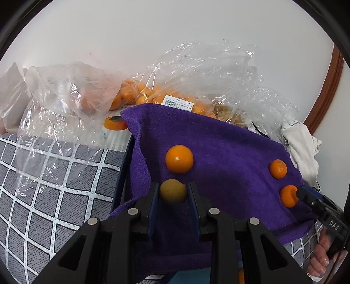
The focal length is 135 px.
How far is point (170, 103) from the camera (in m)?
0.240
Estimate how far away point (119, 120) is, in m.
0.213
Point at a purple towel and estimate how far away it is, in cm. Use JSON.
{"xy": [229, 153], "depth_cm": 22.2}
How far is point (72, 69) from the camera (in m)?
0.146
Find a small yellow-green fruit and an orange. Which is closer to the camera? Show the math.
Small yellow-green fruit: pixel (173, 191), depth ~ 10.8 cm
Orange: pixel (179, 159), depth ~ 15.0 cm
Comparison: 10.8 < 15.0
Answer: small yellow-green fruit
